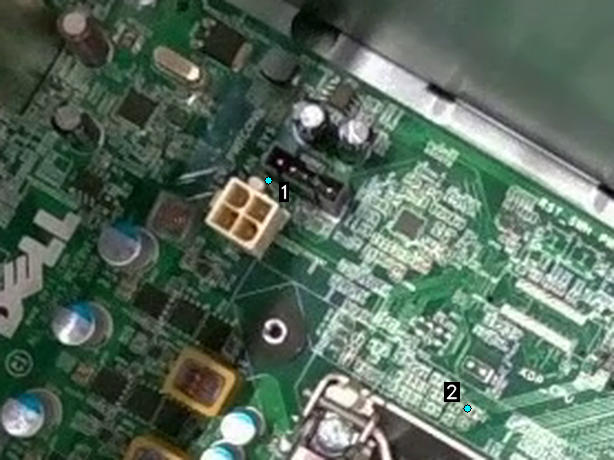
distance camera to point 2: 6 in
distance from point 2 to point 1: 2 in
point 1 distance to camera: 7 in
